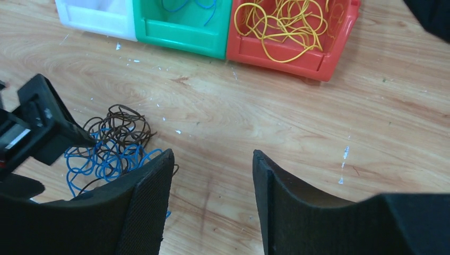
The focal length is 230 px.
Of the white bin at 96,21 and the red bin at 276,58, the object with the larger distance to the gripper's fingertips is the white bin.
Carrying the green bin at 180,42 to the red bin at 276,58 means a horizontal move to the right in the frame.
